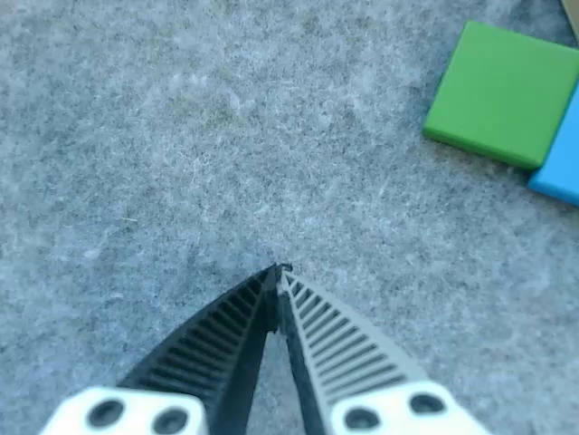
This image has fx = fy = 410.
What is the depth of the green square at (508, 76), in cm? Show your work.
True size: about 3.6 cm
Opposite edges: (483, 155), (523, 34)
Apparent size = sqrt((523 - 483)^2 + (155 - 34)^2) = 127 px
Distance from the camera = focal length * true size / apparent size = 410 * 3.6 / 127 = 11.6 cm
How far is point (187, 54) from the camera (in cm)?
14.4
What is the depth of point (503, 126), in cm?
11.8
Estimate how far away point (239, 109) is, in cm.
14.0
